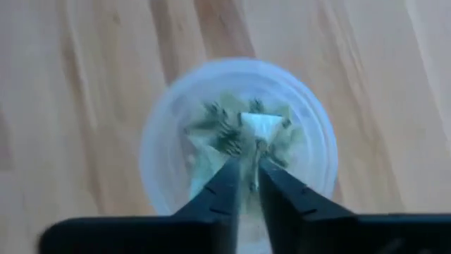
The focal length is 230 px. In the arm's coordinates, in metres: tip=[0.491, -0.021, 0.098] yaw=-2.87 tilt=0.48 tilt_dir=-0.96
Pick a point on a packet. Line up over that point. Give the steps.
Packet: at (262, 128)
Going straight down, the gripper lands at: (260, 158)
Error right in the image ≈ 0.005 m
Error up in the image ≈ 0.020 m
Image right, in the arm's axes = (cos(yaw), sin(yaw)) = (cos(-2.87), sin(-2.87)) = (-0.963, -0.268)
Image up, in the arm's axes = (-sin(yaw), cos(yaw)) = (0.268, -0.963)
Move = error right * image right + error up * image up = 0.005 * (-0.963, -0.268) + 0.020 * (0.268, -0.963) = (0.001, -0.021) m
New position = tip + move = (0.491, -0.021) + (0.001, -0.021) = (0.492, -0.042) m
Length of the move = sqrt(0.001^2 + (-0.021)^2) = 0.021 m
Already lined up (within 0.02 m)? 0.021 >= 0.02, so no
